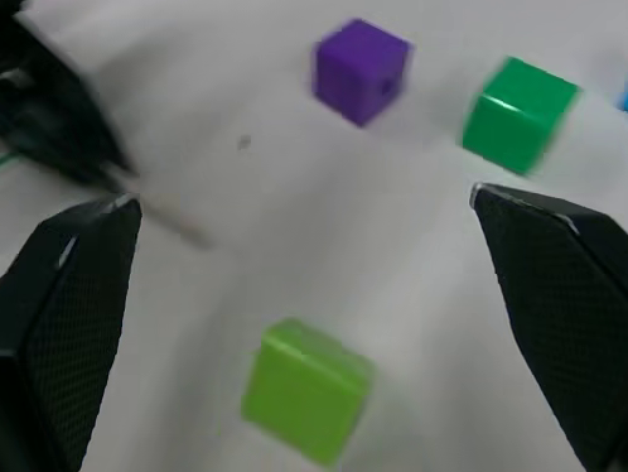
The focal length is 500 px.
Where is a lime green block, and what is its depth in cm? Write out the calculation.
Pixel: (304, 390)
Edge pixels: (253, 361), (359, 418)
Apparent size = √((359 - 253)² + (418 - 361)²) = 120 px
Real size ≈ 3.0 cm
Distance = focal length · real size / apparent size = 500 · 3.0 / 120 = 12.5 cm
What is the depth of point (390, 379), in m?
0.14
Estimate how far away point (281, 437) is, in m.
0.13
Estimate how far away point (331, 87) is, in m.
0.20
